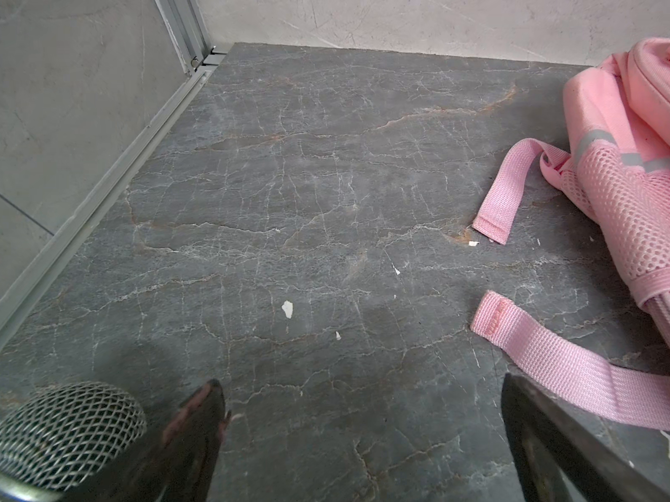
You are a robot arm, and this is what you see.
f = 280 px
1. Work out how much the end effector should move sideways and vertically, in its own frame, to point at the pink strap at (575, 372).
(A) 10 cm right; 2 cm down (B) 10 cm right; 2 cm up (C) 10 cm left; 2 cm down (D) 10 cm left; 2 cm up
A
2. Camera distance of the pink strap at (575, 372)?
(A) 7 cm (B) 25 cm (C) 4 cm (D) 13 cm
D
